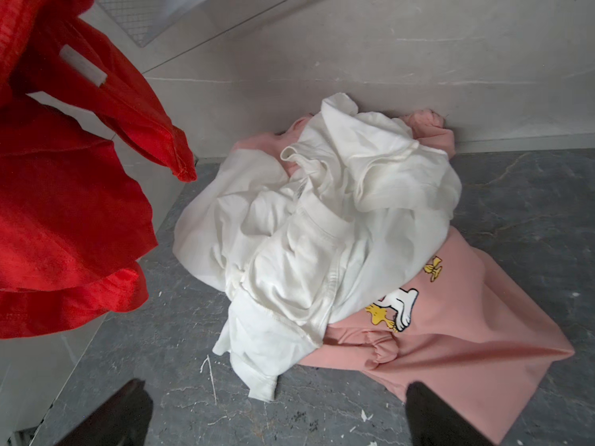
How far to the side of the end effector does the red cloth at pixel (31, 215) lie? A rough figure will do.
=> Roughly 15 centimetres left.
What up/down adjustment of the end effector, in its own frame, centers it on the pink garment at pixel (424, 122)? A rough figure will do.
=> Should be 6 centimetres up.
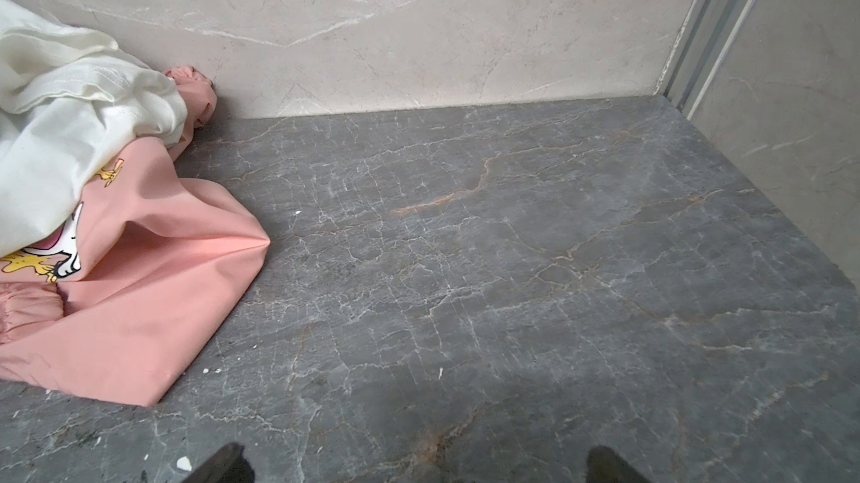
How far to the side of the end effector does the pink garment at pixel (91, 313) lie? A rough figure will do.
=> Roughly 18 centimetres left.
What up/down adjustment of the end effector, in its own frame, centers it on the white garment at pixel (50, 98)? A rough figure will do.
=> Should be 8 centimetres up.
